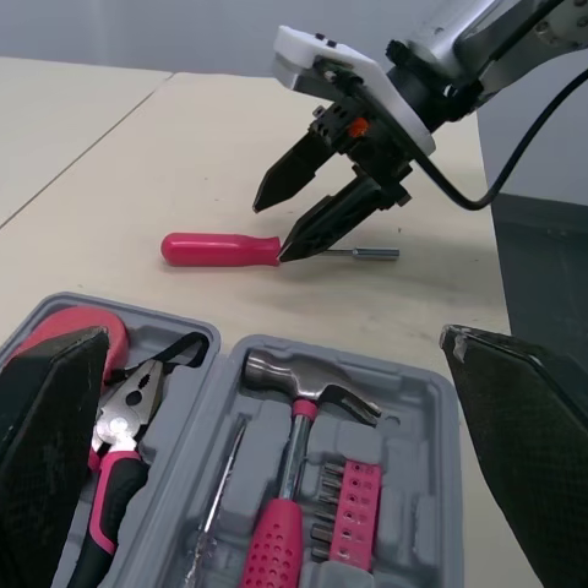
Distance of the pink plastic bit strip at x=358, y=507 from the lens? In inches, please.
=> Roughly 8 in from the viewpoint.
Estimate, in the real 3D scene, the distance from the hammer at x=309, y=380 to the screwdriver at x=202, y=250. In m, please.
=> approx 0.13 m
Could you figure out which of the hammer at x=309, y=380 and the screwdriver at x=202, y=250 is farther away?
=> The screwdriver, I'd say.
